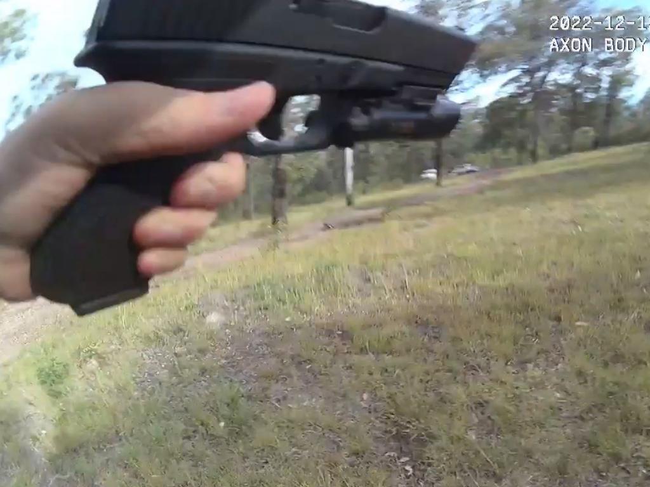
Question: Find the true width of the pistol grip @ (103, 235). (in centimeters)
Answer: Approximately 5.8 cm.

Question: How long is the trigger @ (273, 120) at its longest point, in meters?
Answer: Approximately 0.025 m.

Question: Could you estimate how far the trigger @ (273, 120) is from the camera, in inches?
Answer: Approximately 22.9 in.

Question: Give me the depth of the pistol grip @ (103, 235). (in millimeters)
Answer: Approximately 552 mm.

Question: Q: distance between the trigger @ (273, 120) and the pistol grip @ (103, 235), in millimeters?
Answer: Approximately 113 mm.

